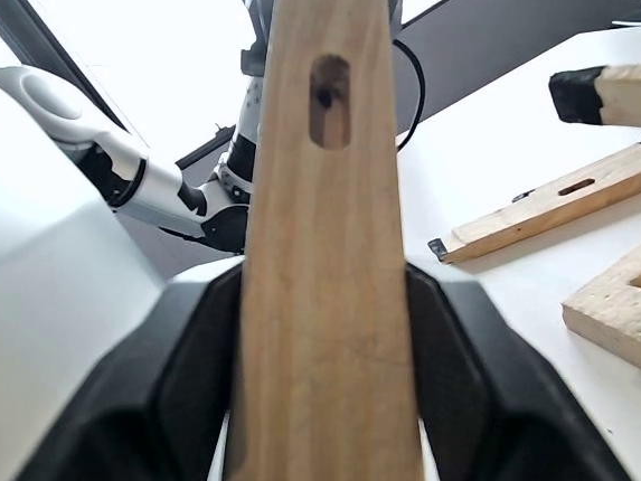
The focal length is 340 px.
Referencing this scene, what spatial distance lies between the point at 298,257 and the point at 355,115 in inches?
1.68

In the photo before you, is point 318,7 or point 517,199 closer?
point 318,7

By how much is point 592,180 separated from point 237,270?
350 mm

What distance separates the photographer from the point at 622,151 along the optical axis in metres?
0.319

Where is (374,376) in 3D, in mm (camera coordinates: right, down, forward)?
(12, 30, 74)

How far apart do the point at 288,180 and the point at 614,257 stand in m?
0.276

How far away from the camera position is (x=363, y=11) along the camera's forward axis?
0.340ft

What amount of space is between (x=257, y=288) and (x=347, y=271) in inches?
0.86

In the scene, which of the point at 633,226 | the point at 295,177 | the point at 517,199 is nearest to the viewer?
the point at 295,177

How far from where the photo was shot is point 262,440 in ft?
0.223

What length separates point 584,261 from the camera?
263 mm

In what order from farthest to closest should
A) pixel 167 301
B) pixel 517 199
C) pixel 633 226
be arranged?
pixel 517 199, pixel 633 226, pixel 167 301

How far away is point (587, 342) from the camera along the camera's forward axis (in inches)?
8.21

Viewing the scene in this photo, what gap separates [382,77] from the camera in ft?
0.321

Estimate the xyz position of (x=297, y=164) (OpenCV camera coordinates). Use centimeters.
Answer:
(-0.6, -2.0, 9.1)

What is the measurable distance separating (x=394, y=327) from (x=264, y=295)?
3.1 cm

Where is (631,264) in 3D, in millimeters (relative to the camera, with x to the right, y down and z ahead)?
(188, 15, 208)

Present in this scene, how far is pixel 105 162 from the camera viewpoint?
29.6cm

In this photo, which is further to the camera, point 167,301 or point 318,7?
point 318,7

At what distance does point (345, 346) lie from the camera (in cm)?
7.5

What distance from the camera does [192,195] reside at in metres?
0.367

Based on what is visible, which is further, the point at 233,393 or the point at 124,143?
the point at 124,143
